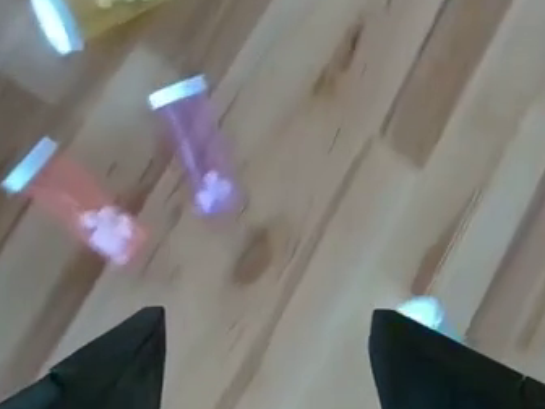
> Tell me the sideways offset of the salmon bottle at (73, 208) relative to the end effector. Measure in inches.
I'd say 3.3 inches to the left.
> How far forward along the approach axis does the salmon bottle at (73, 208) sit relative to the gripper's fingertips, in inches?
5.4 inches from the fingertips.
